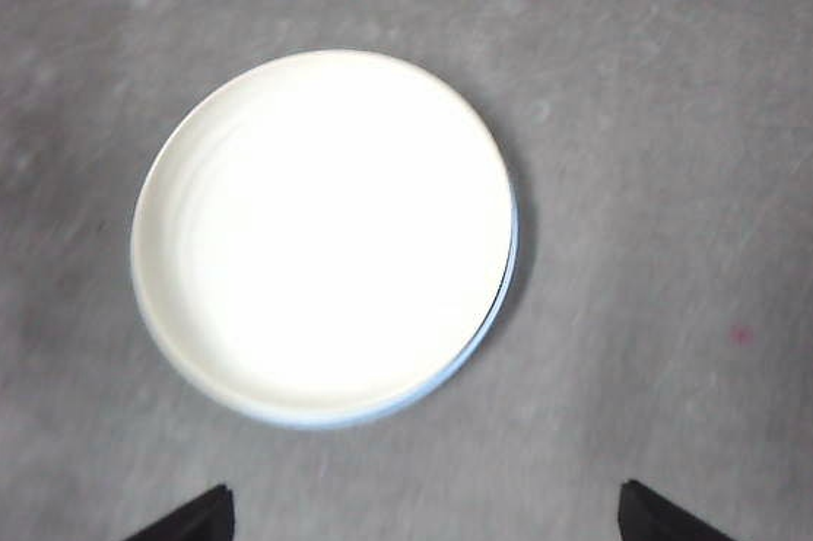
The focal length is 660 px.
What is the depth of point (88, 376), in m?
0.380
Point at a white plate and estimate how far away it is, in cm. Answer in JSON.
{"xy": [324, 236], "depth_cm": 37.9}
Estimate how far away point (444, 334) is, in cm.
34.6
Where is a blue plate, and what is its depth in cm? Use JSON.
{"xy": [505, 277], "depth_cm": 33.5}
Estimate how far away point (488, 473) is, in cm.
33.4
